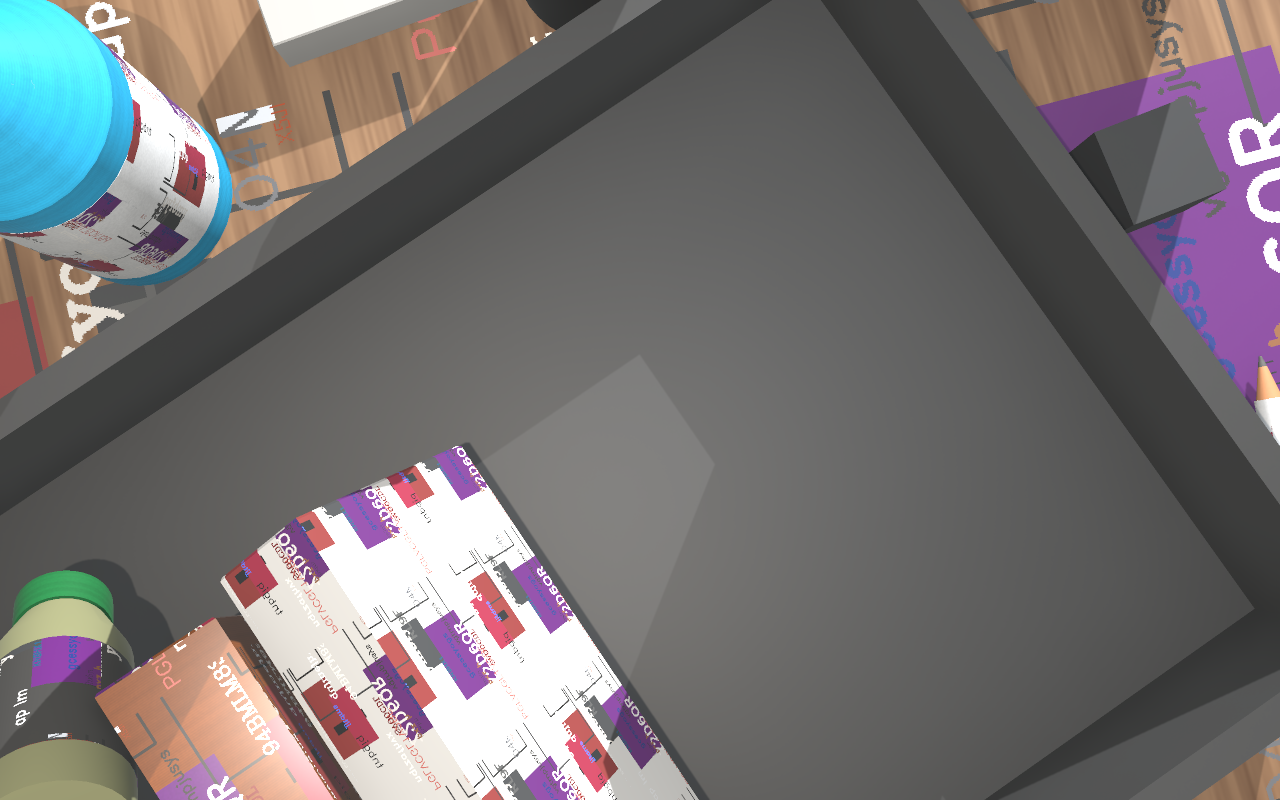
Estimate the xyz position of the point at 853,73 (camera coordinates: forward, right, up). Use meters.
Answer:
(0.473, 0.078, 0.120)

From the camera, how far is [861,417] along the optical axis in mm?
463

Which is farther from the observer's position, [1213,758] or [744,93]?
[744,93]

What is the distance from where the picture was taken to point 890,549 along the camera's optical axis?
459mm

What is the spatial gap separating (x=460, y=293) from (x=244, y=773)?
0.183m

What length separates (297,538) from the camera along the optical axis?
0.366 meters

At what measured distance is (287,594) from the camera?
0.372 meters

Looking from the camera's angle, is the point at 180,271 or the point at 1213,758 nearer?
the point at 1213,758

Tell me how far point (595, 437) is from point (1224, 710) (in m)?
0.222

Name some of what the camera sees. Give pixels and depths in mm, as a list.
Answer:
- block (1150, 165): 438 mm

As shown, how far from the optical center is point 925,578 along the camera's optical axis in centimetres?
45.8

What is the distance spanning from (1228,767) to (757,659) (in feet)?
0.502

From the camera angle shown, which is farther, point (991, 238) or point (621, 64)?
point (991, 238)

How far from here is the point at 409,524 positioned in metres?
0.400

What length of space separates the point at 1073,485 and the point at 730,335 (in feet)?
0.439

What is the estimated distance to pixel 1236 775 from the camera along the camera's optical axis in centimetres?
45.6

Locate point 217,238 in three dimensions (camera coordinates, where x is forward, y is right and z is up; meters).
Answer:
(0.469, -0.154, 0.059)

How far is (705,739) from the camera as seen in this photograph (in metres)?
0.454
